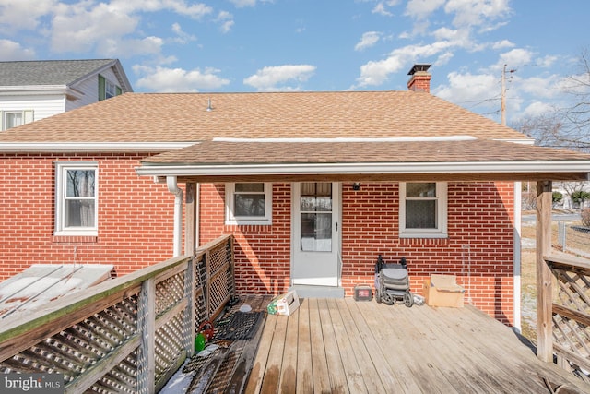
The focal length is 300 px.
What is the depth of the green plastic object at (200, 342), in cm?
379.5
